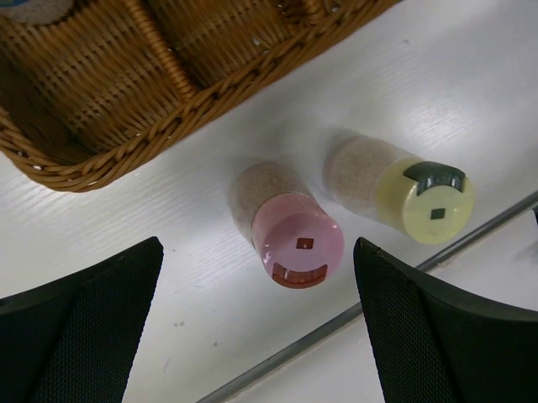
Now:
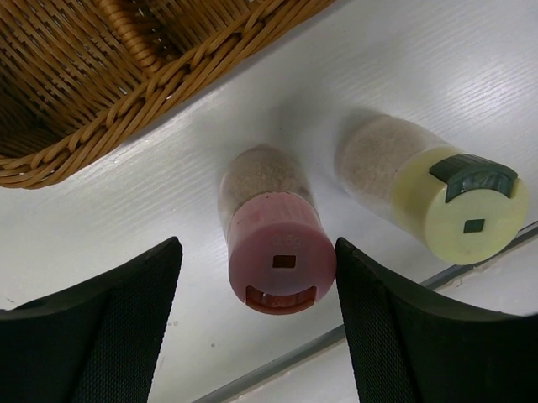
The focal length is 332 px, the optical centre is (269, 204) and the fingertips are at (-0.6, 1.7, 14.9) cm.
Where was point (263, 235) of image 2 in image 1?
[289, 222]
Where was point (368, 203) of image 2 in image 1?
[353, 206]
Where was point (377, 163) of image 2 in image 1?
[358, 174]
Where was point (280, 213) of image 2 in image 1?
[299, 206]
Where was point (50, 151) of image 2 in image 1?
[100, 160]
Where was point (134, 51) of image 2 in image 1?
[176, 81]
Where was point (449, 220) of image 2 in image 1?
[420, 209]
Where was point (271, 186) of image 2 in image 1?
[284, 189]
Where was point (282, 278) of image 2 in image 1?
[302, 257]
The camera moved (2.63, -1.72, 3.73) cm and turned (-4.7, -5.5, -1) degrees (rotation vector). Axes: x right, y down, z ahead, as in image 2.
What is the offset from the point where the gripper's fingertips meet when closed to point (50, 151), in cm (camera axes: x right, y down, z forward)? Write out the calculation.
Same point in image 1: (100, 160)
Lens distortion: small
Without the rotation = (100, 160) rotated by (4.7, 5.5, 1) degrees = (137, 132)
Parallax in x = 137 - 50 = 87 px
Pixels from centre = 137 - 269 = -132 px
Depth = (focal length × move right - pixels from centre × move ahead) / parallax = (332 × 2.63 - (-132) × 3.73) / 87 = (873.16 - (-492.36)) / 87 = 1365.52 / 87 = 15.7 cm
Right of the camera = (x - centre x) × depth / focal length = (50 - 269) × 15.7 / 332 = -10.4 cm
Down from the camera = (y - centre y) × depth / focal length = (151 - 204) × 15.7 / 332 = -2.5 cm
From the fingertips = (right, down, depth) - fingertips = (-10.4, -2.5, 15.7) - (-0.6, 1.7, 14.9) = (-9.8, -4.2, 0.8) cm
If I closed now, would that point be between the fingertips? no
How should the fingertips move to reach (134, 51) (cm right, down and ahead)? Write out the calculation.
Same point in image 1: (176, 81)
Lens distortion: small
Without the rotation = (176, 81) rotated by (4.7, 5.5, 1) degrees = (209, 51)
Parallax in x = 209 - 134 = 75 px
Pixels from centre = 209 - 269 = -60 px
Depth = (focal length × move right - pixels from centre × move ahead) / parallax = (332 × 2.63 - (-60) × 3.73) / 75 = (873.16 - (-223.8)) / 75 = 1096.96 / 75 = 14.6 cm
Right of the camera = (x - centre x) × depth / focal length = (134 - 269) × 14.6 / 332 = -5.9 cm
Down from the camera = (y - centre y) × depth / focal length = (51 - 204) × 14.6 / 332 = -6.7 cm
From the fingertips = (right, down, depth) - fingertips = (-5.9, -6.7, 14.6) - (-0.6, 1.7, 14.9) = (-5.3, -8.4, -0.3) cm
If I closed now, would that point be between the fingertips? no
